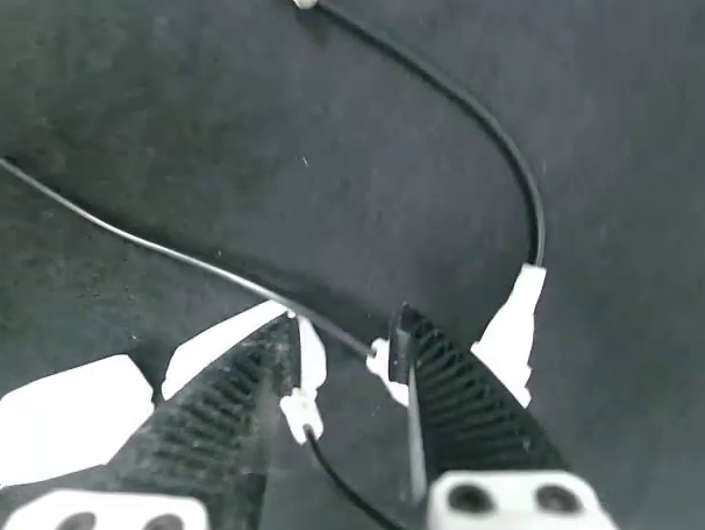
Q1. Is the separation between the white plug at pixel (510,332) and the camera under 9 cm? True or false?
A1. False

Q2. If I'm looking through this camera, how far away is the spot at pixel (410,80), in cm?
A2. 17.1 cm

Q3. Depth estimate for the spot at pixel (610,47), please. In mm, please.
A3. 175 mm

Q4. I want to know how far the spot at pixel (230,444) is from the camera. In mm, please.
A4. 91 mm

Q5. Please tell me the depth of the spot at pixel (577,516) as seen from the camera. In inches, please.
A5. 2.9 in

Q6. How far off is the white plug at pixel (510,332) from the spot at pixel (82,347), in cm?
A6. 15.2 cm

